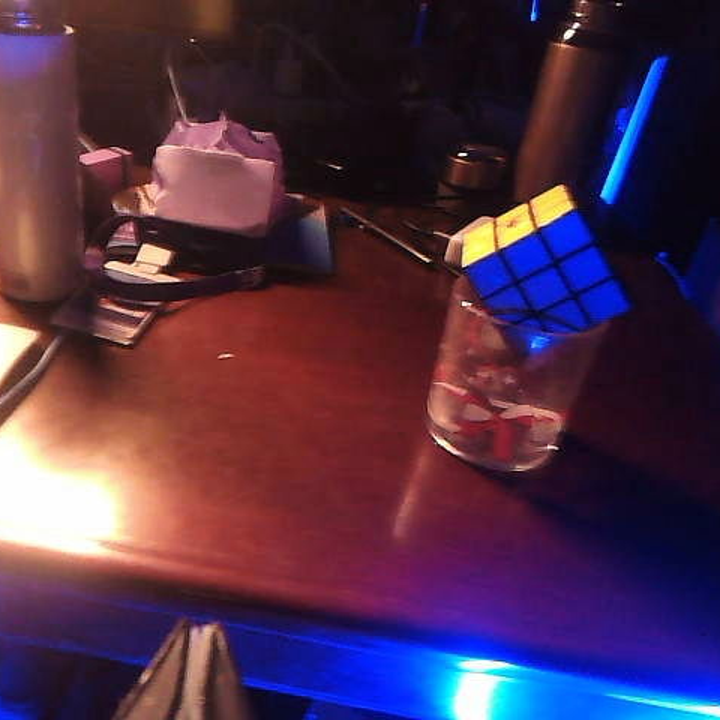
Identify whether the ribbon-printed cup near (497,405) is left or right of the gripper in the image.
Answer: right
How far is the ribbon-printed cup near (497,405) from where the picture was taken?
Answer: around 355mm
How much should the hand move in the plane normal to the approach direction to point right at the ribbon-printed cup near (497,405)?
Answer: right: 127mm; down: 113mm
